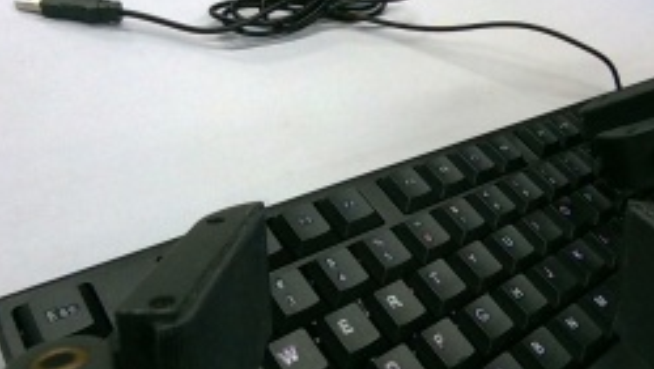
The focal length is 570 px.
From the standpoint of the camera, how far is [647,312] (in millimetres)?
88

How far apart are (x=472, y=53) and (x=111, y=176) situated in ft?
0.76

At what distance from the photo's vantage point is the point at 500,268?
0.20 m

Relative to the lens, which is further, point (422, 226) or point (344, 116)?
point (344, 116)

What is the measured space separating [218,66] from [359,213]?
0.427ft

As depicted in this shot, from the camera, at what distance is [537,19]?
41.6 centimetres

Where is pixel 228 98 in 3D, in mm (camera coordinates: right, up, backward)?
(-44, 40, -274)

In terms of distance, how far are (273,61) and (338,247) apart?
14.4 centimetres

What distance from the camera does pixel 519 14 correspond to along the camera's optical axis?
0.41m

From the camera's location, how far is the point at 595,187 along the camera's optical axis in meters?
0.24

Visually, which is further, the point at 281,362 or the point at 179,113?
the point at 179,113

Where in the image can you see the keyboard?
(435, 317)

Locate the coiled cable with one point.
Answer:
[291, 6]

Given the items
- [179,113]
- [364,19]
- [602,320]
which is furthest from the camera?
[364,19]

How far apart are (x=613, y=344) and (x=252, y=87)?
7.72 inches

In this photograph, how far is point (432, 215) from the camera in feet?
0.69

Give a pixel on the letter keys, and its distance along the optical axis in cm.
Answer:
(440, 265), 19.1 cm

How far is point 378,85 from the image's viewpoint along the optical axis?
12.10 inches

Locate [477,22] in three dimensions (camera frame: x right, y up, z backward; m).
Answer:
(0.105, 0.113, -0.389)

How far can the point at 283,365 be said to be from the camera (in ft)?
0.51
